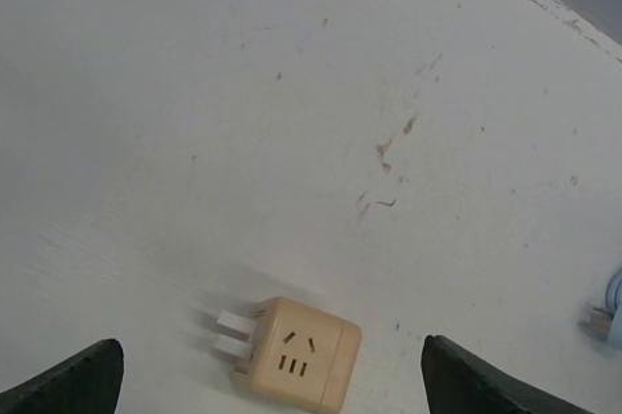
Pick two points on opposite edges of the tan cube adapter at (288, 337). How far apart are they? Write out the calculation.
Physical size ≈ 5.4 cm
Opposite edges: (268, 397), (300, 304)
Size in the image = √((300 - 268)² + (397 - 304)²) = 98 px
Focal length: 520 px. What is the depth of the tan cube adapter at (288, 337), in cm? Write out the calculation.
Distance = focal length × physical size / size in the image = 520 × 5.4 / 98 = 28.7 cm
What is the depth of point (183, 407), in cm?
32.0
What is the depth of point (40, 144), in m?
0.318
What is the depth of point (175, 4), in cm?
35.9
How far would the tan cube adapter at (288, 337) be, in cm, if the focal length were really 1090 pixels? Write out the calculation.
Distance = focal length × physical size / size in the image = 1090 × 5.4 / 98 = 60.1 cm
